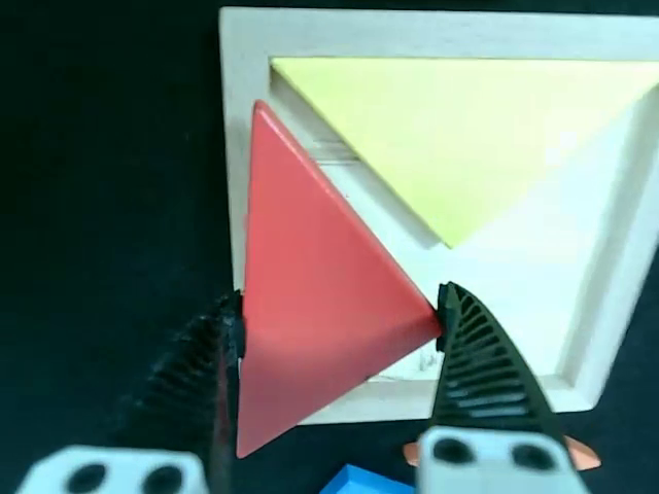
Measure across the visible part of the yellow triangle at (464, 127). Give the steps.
Real size ≈ 5.0 cm
Endpoints: (463, 240), (465, 59)
Apparent size = √((465 − 463)² + (240 − 59)²) = 181 px
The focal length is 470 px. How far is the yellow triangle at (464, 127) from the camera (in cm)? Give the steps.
Distance from the camera = focal length × real size ÷ apparent size = 470 × 5.0 ÷ 181 = 13.0 cm
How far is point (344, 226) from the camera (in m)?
0.11
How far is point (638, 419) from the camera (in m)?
0.19
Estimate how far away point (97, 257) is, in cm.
13.2
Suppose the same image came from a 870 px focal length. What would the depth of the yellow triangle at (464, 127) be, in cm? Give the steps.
Distance from the camera = focal length × real size ÷ apparent size = 870 × 5.0 ÷ 181 = 24.0 cm
